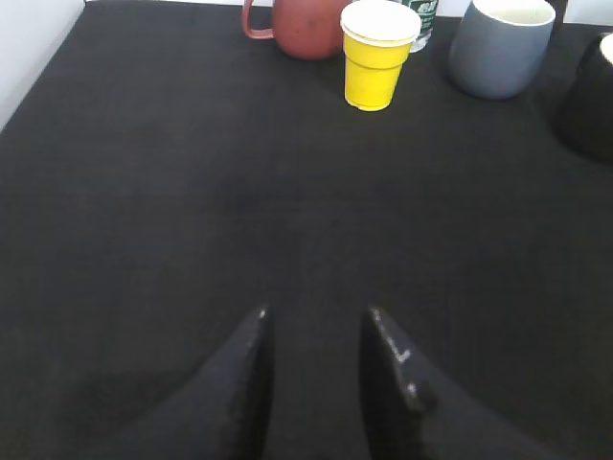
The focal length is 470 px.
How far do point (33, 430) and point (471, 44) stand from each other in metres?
0.463

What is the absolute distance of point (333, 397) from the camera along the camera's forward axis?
0.916 feet

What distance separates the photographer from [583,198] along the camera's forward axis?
396 millimetres

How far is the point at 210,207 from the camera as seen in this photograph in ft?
1.225

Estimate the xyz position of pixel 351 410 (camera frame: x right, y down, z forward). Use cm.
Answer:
(2.6, 11.4, 27.4)

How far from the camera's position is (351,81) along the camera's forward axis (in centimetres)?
45.3

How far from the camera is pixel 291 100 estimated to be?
0.473 meters

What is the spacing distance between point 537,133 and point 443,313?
0.766ft

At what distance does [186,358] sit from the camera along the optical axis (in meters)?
0.291

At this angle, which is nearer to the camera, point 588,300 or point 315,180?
point 588,300

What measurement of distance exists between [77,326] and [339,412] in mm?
173

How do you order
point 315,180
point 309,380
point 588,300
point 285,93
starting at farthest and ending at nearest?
point 285,93
point 315,180
point 588,300
point 309,380

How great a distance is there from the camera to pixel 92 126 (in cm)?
43.2

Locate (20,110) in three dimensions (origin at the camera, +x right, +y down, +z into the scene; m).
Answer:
(-0.268, -0.097, 0.445)

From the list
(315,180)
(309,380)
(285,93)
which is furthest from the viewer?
(285,93)

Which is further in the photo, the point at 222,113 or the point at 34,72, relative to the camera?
the point at 34,72

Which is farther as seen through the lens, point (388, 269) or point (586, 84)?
point (586, 84)

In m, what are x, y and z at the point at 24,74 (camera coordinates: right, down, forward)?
(-0.308, -0.153, 0.520)

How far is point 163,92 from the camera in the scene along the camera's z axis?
47.2 centimetres

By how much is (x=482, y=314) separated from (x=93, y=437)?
0.248 meters

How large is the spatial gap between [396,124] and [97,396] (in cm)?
33.4

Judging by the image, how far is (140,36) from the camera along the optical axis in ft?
1.775

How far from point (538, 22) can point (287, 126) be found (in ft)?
0.870
